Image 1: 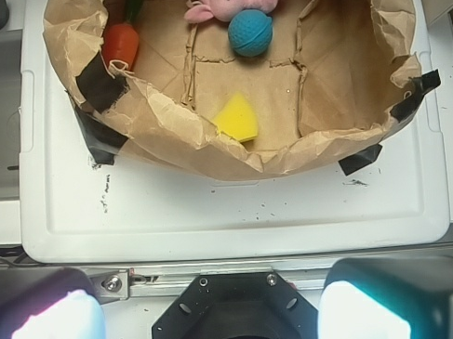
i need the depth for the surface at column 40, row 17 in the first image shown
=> 297 millimetres
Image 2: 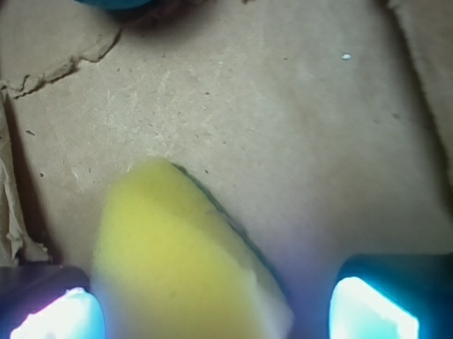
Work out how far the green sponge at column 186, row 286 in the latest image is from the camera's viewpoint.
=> 76 millimetres
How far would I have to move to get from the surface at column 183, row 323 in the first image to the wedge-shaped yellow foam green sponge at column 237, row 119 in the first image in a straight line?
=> 178 millimetres
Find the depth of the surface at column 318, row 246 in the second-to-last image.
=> 292 millimetres
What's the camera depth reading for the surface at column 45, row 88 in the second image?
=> 85 millimetres
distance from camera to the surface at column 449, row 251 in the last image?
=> 74 millimetres
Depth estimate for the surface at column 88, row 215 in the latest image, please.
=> 82 millimetres
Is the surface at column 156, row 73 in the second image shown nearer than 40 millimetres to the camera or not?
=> no
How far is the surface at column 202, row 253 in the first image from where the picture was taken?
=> 284 millimetres
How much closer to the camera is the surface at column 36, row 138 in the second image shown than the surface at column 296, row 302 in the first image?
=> 167 millimetres
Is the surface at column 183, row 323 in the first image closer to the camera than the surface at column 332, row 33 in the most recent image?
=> no
